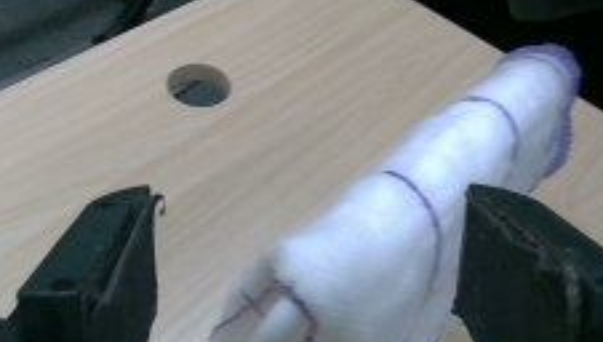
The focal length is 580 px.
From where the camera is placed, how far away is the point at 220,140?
0.408 meters

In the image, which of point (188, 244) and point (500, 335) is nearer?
point (500, 335)

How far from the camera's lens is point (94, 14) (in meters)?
1.442

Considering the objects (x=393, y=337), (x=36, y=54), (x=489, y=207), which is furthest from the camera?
(x=36, y=54)

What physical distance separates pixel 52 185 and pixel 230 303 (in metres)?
0.256

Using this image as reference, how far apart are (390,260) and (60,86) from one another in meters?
0.353

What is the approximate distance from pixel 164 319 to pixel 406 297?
8.21 inches

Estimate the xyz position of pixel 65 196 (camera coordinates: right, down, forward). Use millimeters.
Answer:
(-148, 16, 353)

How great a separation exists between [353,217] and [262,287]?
2.6 centimetres

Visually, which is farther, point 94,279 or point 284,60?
point 284,60

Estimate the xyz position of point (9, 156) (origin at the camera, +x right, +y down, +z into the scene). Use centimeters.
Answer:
(-19.0, -1.0, 36.4)

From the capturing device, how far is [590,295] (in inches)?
2.69

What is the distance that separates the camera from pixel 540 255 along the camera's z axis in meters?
0.079

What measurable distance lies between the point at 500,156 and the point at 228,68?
12.89 inches

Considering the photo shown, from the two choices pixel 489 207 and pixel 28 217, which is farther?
pixel 28 217

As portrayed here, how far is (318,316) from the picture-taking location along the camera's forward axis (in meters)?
0.124

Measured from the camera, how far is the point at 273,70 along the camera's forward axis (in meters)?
0.468

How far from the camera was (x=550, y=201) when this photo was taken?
0.433m

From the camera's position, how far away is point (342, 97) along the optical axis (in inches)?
18.25

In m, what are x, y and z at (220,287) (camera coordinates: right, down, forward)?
(-0.048, 0.068, 0.333)

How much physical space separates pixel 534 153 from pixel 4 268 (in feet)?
0.914

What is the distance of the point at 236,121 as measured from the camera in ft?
1.392

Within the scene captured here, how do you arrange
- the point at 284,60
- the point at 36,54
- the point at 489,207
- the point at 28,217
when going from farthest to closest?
1. the point at 36,54
2. the point at 284,60
3. the point at 28,217
4. the point at 489,207
